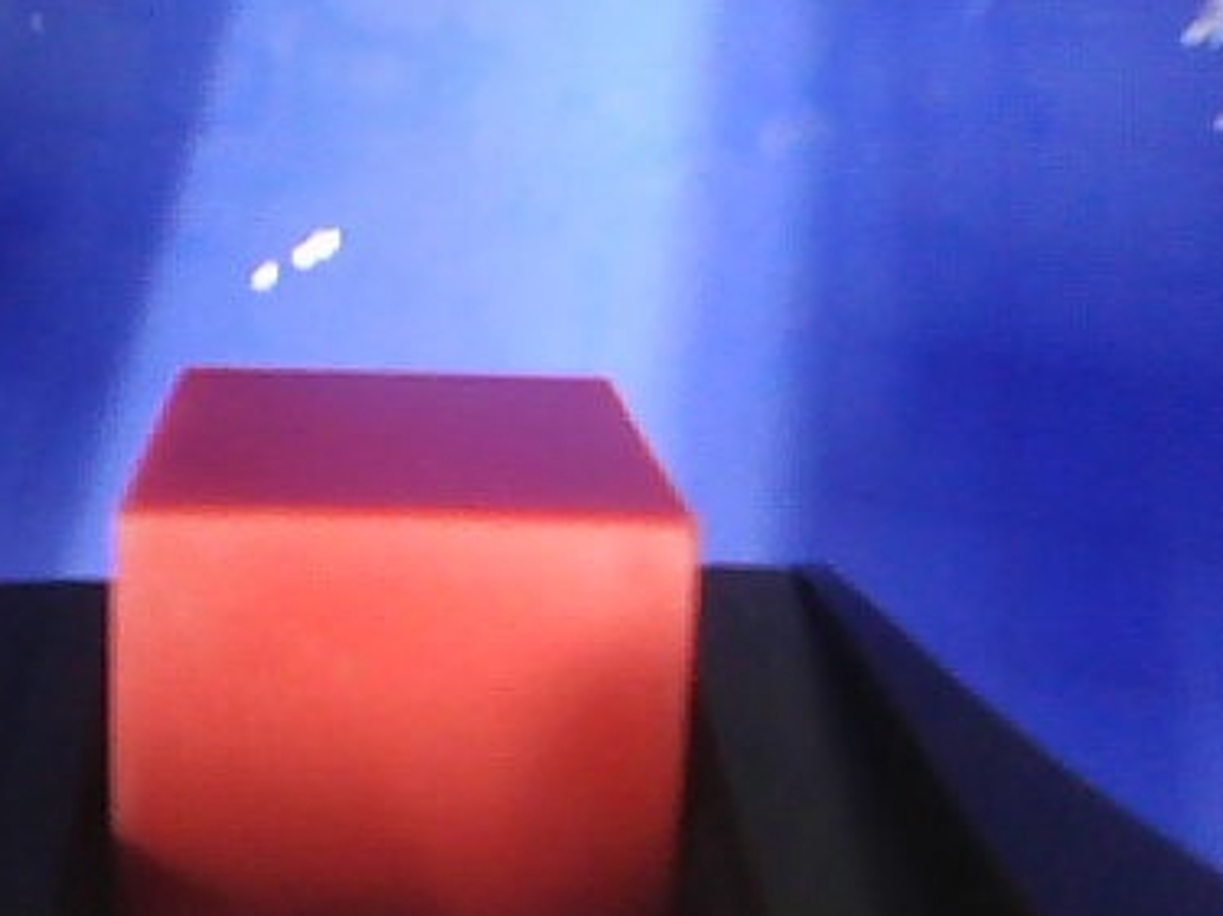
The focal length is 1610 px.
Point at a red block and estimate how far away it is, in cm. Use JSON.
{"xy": [402, 598], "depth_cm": 9.3}
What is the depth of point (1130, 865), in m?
0.07
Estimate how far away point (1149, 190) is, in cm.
35.4
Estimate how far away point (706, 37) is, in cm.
37.6
